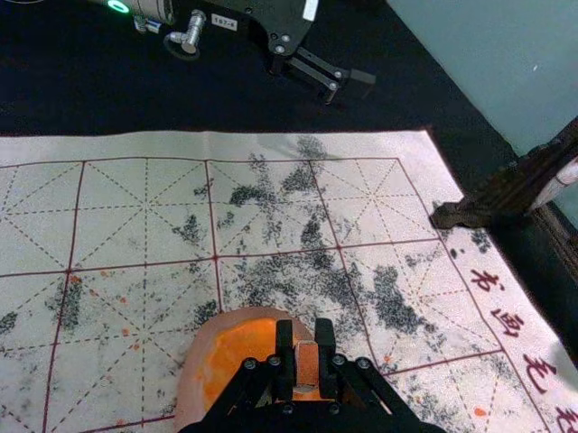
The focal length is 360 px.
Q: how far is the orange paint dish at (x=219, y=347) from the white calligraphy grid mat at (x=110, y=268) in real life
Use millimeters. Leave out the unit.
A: 98
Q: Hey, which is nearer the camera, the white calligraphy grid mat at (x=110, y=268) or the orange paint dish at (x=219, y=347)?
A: orange paint dish
